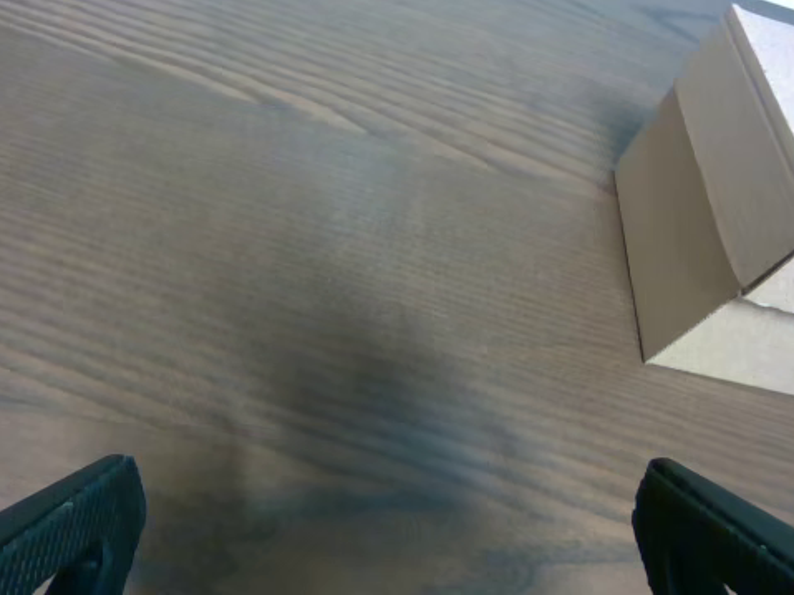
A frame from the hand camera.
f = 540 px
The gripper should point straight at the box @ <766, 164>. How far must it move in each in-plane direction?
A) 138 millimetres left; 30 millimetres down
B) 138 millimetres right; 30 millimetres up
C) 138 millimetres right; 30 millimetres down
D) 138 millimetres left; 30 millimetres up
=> B
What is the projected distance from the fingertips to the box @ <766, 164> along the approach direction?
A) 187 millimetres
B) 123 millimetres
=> B
